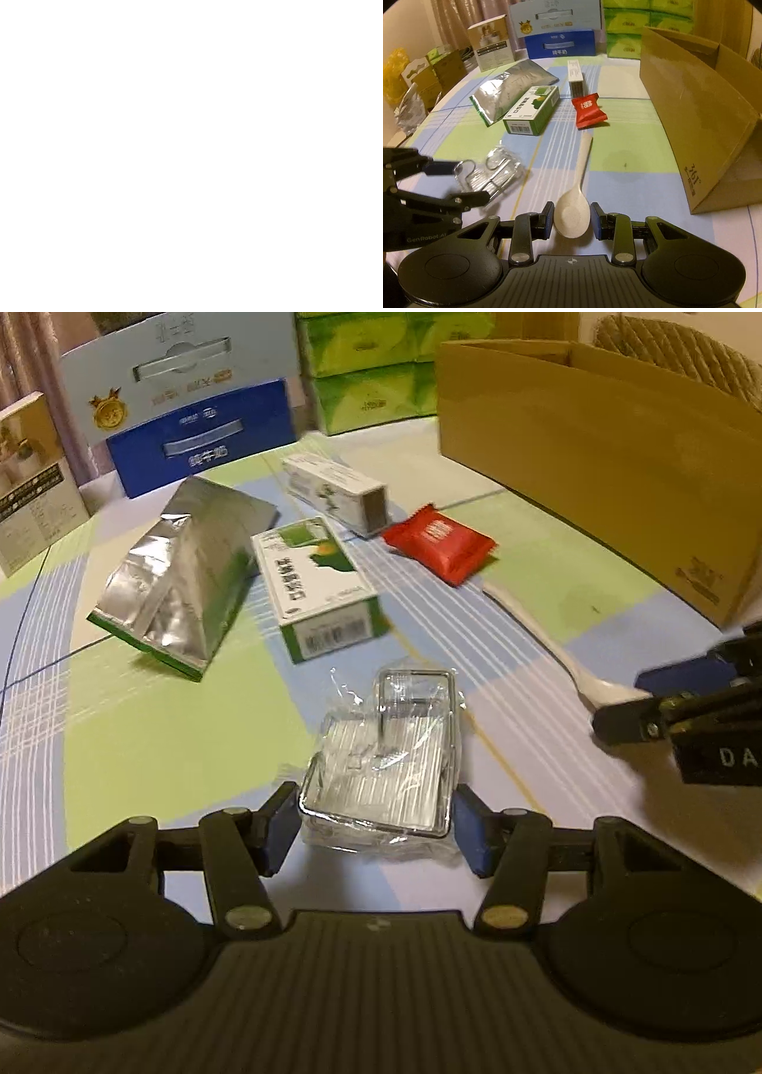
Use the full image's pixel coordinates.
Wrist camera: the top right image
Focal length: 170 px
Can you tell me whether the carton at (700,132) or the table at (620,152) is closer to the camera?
carton
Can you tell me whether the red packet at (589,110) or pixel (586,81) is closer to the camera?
red packet at (589,110)
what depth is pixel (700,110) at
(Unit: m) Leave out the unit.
0.125
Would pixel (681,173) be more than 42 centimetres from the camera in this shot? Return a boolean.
False
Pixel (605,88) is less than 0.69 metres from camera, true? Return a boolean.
True
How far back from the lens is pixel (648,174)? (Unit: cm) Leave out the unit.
19.1
